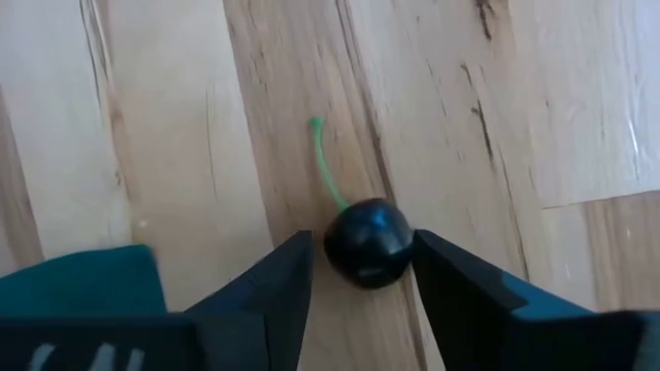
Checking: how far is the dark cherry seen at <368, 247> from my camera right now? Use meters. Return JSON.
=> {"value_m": 0.093}
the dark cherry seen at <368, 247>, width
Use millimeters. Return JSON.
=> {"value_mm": 25}
